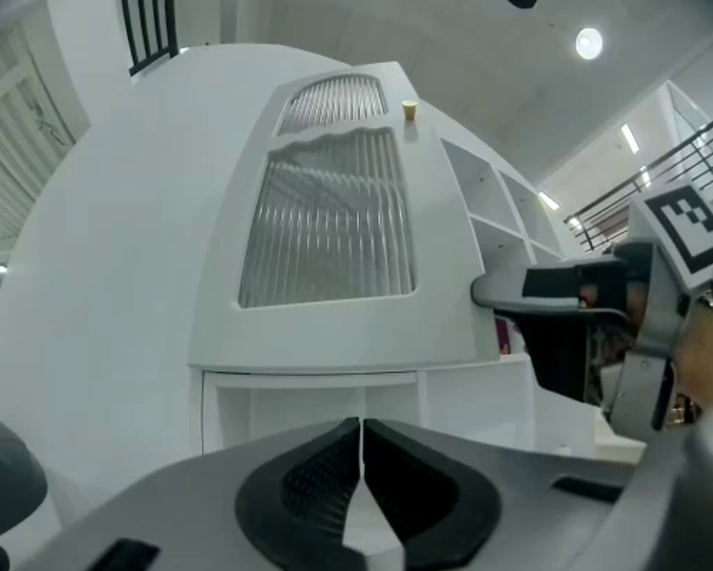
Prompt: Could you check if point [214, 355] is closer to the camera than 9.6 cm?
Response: No.

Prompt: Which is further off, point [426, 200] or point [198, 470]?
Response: Point [426, 200].

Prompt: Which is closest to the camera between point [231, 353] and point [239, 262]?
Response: Point [231, 353].

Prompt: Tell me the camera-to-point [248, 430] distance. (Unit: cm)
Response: 34.3 cm.

